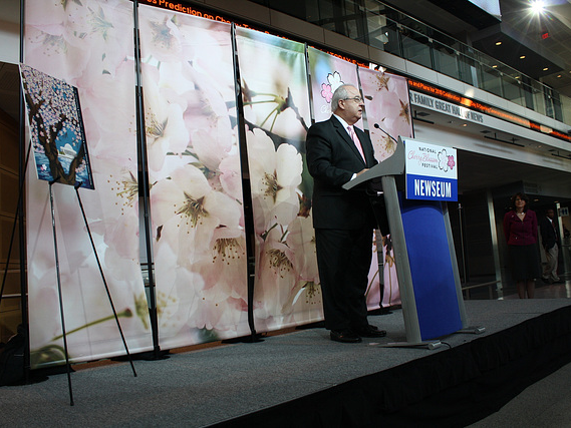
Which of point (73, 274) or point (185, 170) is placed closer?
point (73, 274)

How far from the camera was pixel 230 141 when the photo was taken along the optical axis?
3.08 metres

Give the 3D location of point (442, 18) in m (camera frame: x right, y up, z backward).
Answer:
(3.81, 4.75, -10.78)

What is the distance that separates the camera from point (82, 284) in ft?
7.74

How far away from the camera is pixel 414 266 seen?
2.11 meters

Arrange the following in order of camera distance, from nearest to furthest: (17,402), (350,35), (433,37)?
(17,402) < (350,35) < (433,37)

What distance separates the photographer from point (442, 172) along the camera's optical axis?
2.27 metres

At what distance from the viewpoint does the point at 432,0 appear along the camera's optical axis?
653cm

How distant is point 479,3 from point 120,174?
6854mm

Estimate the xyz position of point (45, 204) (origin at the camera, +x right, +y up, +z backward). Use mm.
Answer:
(-1247, 47, -2313)

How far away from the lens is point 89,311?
2.36 m

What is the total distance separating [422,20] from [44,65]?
34.1 ft

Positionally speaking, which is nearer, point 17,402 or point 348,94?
point 17,402

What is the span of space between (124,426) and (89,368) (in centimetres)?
125

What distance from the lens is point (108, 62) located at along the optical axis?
2662mm

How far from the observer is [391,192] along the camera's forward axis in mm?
2113

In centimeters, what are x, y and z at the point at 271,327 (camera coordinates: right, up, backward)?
(-10, -78, -306)

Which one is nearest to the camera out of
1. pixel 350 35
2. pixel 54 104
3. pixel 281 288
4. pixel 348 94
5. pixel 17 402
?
pixel 17 402

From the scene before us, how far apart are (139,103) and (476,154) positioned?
8974 millimetres

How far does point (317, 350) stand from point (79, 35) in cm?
223

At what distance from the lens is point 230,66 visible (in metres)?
3.21

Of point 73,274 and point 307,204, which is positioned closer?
point 73,274

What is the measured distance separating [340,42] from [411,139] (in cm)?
467
